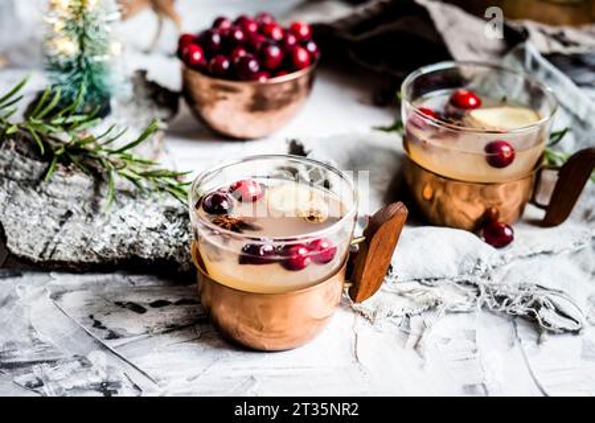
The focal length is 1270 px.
Query: Can the hand, opened 20 cm, get around the glass and copper mug @ x=284, y=247? (Y/N)
Result: Y
Query: Next: overall length of the star anise @ x=233, y=224. [cm] Answer in a sentence.
Result: In real life, the star anise @ x=233, y=224 is about 2.6 cm long.
Query: Before I pick it up, is the bowl of cranberries @ x=247, y=73 wider than 5 cm? (Y/N)
Result: Y
Query: Between the two, the copper bowl @ x=246, y=102 and the cranberry @ x=257, y=254, which is the larger? Answer in a sentence.
Result: Between the cranberry @ x=257, y=254 and the copper bowl @ x=246, y=102, the bigger item is the copper bowl.
Query: Guess the length of the lemon slice @ x=501, y=118. [cm] Answer in a sentence.
Result: The object referred to as the lemon slice @ x=501, y=118 is roughly 4.9 cm long.
Query: Next: the bowl of cranberries @ x=247, y=73 or the cranberry @ x=257, y=254, which is closer to the camera? Answer in a sentence.
Result: Of the cranberry @ x=257, y=254 and the bowl of cranberries @ x=247, y=73, the one nearer the lens is the cranberry.
Query: The glass and copper mug @ x=284, y=247 — depth? [cm] Answer in a sentence.
Result: Looking through the camera, the glass and copper mug @ x=284, y=247 is about 68.0 cm away.
Query: Depth-wise, the star anise @ x=233, y=224 or the copper bowl @ x=246, y=102: which comes first? Answer in a sentence.
Result: Between the star anise @ x=233, y=224 and the copper bowl @ x=246, y=102, the one closer to the camera is the star anise.
